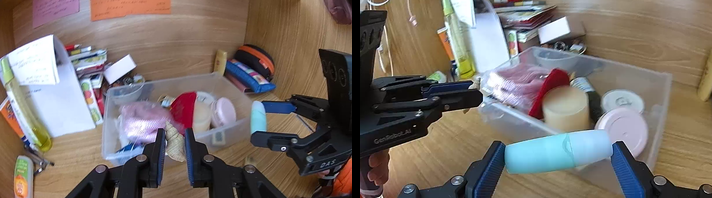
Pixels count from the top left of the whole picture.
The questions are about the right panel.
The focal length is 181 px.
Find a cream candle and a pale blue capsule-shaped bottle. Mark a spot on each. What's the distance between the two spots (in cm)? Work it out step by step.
Cream candle: at (566, 109), depth ≈ 19.6 cm
Pale blue capsule-shaped bottle: at (557, 153), depth ≈ 10.8 cm
Difference across the image ≈ 2.4 cm
Depth difference = 19.6 - 10.8 = 8.8 cm
Straight-line distance = sqrt(difference across the image^2 + depth difference^2) = sqrt(2.4^2 + 8.8^2) = 9.1 cm
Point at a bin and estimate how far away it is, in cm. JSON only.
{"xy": [662, 109], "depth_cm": 16.7}
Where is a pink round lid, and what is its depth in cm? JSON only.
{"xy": [621, 127], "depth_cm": 18.5}
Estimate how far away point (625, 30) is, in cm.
33.2
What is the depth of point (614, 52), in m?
0.371
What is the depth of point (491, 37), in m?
0.352
